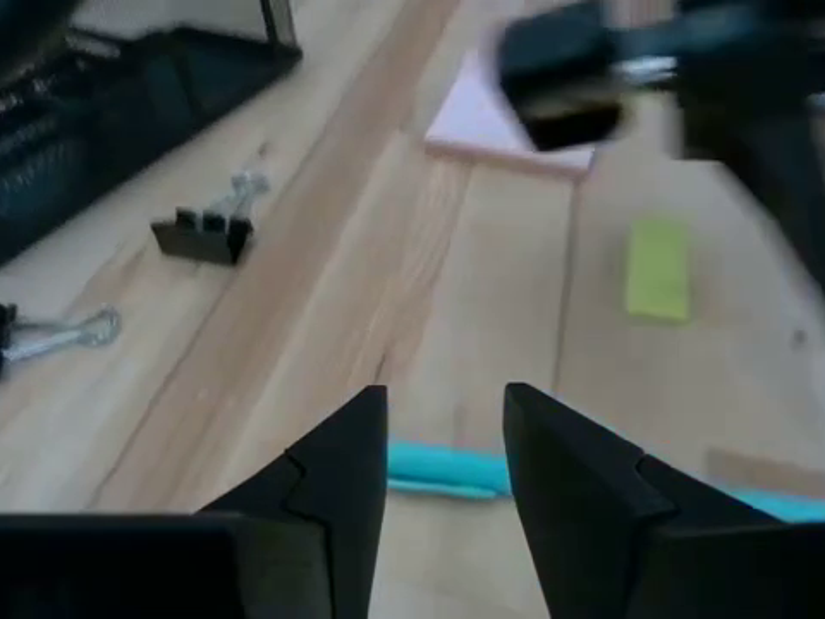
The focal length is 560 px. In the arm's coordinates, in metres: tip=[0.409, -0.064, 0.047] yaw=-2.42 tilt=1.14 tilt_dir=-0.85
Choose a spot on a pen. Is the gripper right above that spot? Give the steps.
Pen: at (446, 468)
Going straight down, the gripper lands at: (440, 526)
Offset right in the image ≈ 0.002 m
Offset up in the image ≈ 0.013 m
Image right, in the arm's axes = (cos(yaw), sin(yaw)) = (cos(-2.42), sin(-2.42)) = (-0.751, -0.661)
Image up, in the arm's axes = (-sin(yaw), cos(yaw)) = (0.661, -0.751)
Move = offset right × image right + offset up × image up = 0.002 × (-0.751, -0.661) + 0.013 × (0.661, -0.751) = (0.007, -0.011) m
New position = tip + move = (0.409, -0.064) + (0.007, -0.011) = (0.416, -0.075) m
Length of the move = √(0.007² + (-0.011)²) = 0.013 m
Lined up (within 0.02 m)? 0.013 < 0.02, so yes
